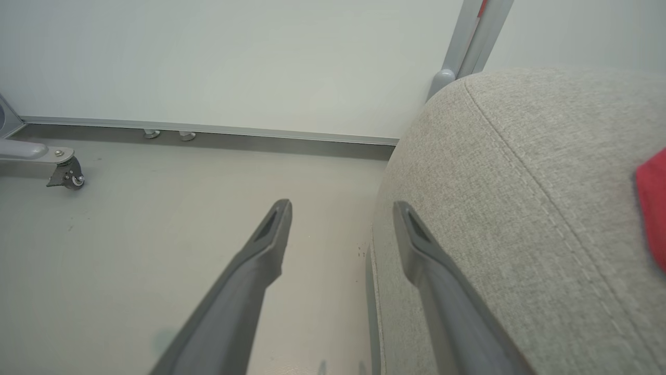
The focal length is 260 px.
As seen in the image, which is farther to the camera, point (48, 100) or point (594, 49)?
point (48, 100)

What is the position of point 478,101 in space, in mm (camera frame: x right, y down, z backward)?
(110, -64, -191)

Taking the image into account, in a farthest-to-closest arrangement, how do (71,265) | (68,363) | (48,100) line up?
(48,100)
(71,265)
(68,363)

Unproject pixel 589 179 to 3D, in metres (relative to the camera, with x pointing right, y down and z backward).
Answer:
(0.122, -0.003, -0.116)

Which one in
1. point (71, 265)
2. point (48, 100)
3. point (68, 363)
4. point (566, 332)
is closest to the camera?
point (566, 332)

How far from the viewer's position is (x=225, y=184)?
0.557 m

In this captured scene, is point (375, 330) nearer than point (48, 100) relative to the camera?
Yes

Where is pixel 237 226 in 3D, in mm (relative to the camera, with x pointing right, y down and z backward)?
(-180, 75, -486)

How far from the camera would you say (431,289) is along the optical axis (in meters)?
0.072

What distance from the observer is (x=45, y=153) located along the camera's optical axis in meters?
0.490

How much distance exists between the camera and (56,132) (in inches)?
25.82

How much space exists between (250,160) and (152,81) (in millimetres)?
247

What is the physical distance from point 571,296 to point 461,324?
0.074m

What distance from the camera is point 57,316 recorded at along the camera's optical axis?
36.0cm

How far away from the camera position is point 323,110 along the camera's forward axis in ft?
1.767

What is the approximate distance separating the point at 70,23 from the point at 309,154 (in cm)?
50.8

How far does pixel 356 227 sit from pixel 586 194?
39.9 cm

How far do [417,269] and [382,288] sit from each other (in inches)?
7.98

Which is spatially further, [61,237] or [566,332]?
[61,237]

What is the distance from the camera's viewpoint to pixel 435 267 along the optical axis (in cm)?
7.5

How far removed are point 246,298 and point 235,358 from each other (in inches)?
0.55

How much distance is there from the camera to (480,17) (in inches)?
16.42

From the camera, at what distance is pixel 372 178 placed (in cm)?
59.1
